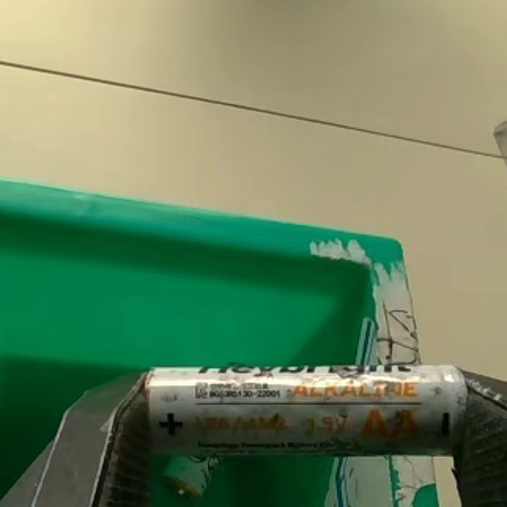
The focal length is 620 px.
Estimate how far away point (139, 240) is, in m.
0.149
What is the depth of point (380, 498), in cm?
14.3
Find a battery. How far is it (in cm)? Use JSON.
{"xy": [307, 411], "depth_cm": 9.4}
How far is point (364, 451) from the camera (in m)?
0.096
